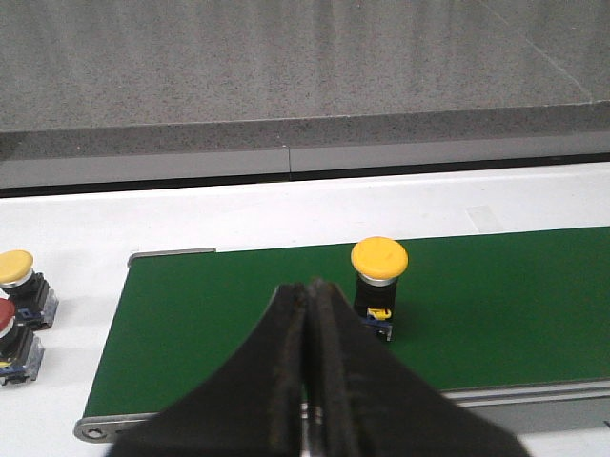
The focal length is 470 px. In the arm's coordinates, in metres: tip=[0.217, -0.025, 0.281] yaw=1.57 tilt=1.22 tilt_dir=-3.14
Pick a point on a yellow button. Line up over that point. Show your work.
Yellow button: at (379, 257)
Spot straight below the gripper: below the image
Offset right in the image ≈ 0.056 m
Offset up in the image ≈ 0.159 m
Image right, in the arm's axes = (cos(yaw), sin(yaw)) = (cos(1.57), sin(1.57)) = (0.001, 1.000)
Image up, in the arm's axes = (-sin(yaw), cos(yaw)) = (-1.000, 0.001)
Move = offset right · image right + offset up · image up = 0.056 · (0.001, 1.000) + 0.159 · (-1.000, 0.001) = (-0.159, 0.056) m
Target = tip + move = (0.217, -0.025) + (-0.159, 0.056) = (0.058, 0.031) m
Distance to move = √((-0.159)² + 0.056²) = 0.169 m
Lined up before moving (within 0.02 m)? 0.169 ≥ 0.02, so no
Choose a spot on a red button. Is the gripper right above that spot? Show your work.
Red button: at (7, 308)
Spot straight below the gripper: below the image
Offset right in the image ≈ -0.233 m
Offset up in the image ≈ 0.169 m
Image right, in the arm's axes = (cos(yaw), sin(yaw)) = (cos(1.57), sin(1.57)) = (0.001, 1.000)
Image up, in the arm's axes = (-sin(yaw), cos(yaw)) = (-1.000, 0.001)
Move = offset right · image right + offset up · image up = -0.233 · (0.001, 1.000) + 0.169 · (-1.000, 0.001) = (-0.169, -0.233) m
Target = tip + move = (0.217, -0.025) + (-0.169, -0.233) = (0.048, -0.258) m
Distance to move = √((-0.169)² + (-0.233)²) = 0.288 m
Lined up (within 0.02 m)? 0.288 ≥ 0.02, so no
